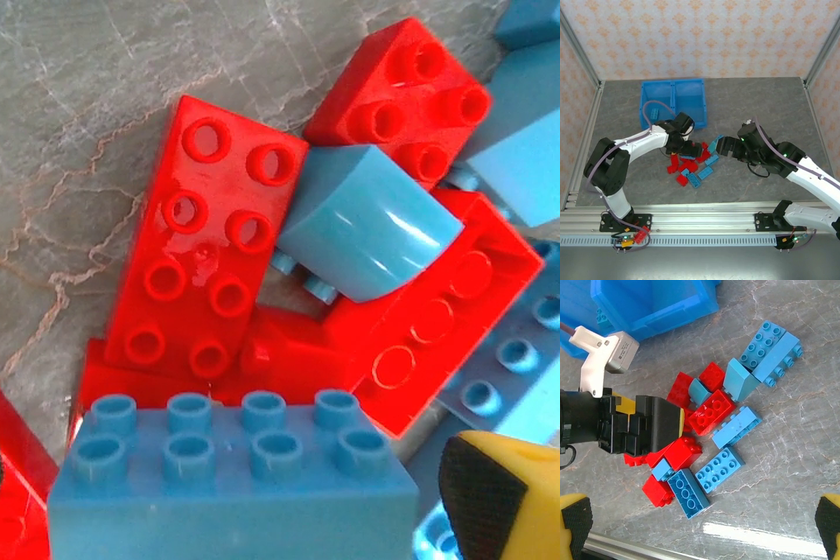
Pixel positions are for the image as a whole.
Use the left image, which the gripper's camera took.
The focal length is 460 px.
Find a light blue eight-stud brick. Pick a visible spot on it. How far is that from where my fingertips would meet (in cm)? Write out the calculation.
Where the fingertips would meet: pixel (220, 451), depth: about 9.4 cm
Light blue eight-stud brick: pixel (232, 467), depth: about 8.3 cm
Ahead = object depth - fingertip depth = 8.3 - 9.4 = -1.1 cm
Right of the fingertips: about 0.2 cm
Down from the fingertips: about -0.1 cm
Straight-line distance = sqrt(ahead^2 + right^2 + down^2) = sqrt((-1.1)^2 + 0.2^2 + (-0.1)^2) = 1.1 cm
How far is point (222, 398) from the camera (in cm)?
11.6
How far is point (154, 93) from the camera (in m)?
0.11
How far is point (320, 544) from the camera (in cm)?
7.8
